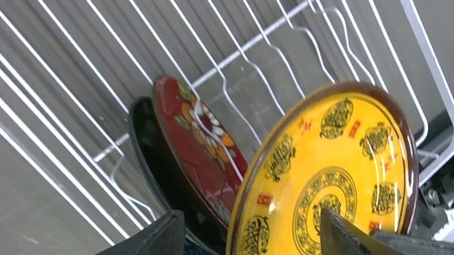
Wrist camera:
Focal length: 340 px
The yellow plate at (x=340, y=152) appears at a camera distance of 19.1 cm.
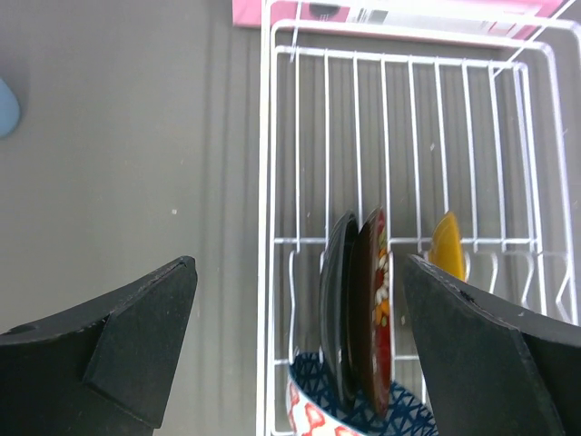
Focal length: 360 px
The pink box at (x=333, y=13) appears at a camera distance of 34.4 cm.
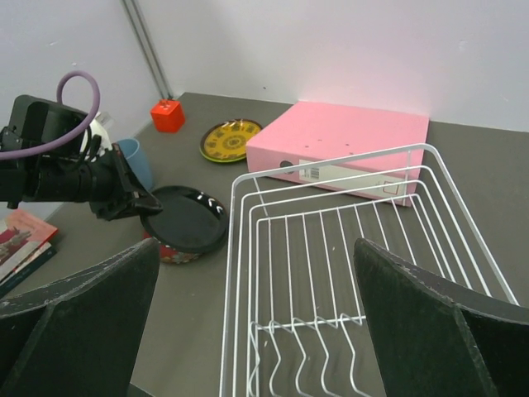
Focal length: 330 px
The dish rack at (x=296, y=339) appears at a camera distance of 44.1 cm.
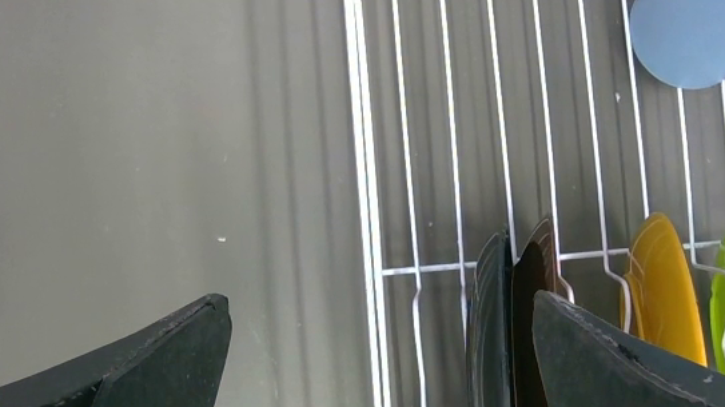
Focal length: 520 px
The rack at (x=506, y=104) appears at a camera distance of 33.8 cm.
